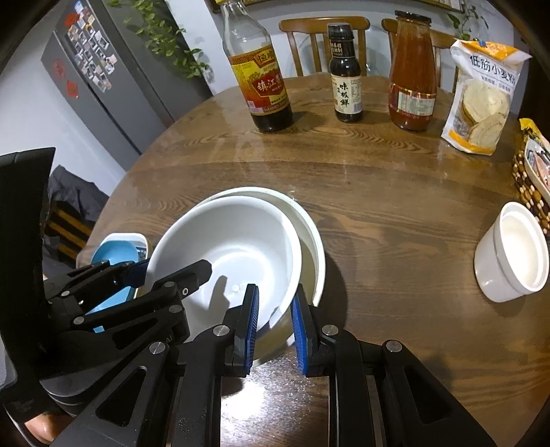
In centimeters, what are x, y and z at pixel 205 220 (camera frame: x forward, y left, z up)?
(16.4, 5.4, 1.2)

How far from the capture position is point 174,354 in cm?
6.6

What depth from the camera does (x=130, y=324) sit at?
0.238ft

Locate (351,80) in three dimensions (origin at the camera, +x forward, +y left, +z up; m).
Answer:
(0.214, -0.105, 0.207)

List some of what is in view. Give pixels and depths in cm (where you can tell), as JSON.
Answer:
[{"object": "blue dish", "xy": [115, 253], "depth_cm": 24.4}, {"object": "larger white bowl", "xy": [309, 233], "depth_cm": 14.4}, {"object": "white ramekin", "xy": [512, 250]}]

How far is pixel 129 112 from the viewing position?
85.7 cm

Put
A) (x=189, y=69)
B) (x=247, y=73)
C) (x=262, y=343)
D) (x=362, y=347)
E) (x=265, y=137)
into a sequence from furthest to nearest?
1. (x=189, y=69)
2. (x=265, y=137)
3. (x=247, y=73)
4. (x=262, y=343)
5. (x=362, y=347)

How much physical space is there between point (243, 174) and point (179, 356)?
0.797 feet

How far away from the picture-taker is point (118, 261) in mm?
245

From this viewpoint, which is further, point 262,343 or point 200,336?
point 262,343

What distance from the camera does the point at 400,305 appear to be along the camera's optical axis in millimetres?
150

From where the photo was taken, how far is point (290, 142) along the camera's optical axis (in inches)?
11.19

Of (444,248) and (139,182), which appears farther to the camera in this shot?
(139,182)

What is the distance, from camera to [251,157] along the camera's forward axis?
0.943ft

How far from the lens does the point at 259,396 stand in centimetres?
14.2

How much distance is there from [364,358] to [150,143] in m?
1.448

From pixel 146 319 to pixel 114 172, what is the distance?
1.958 metres

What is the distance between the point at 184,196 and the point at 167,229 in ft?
0.182
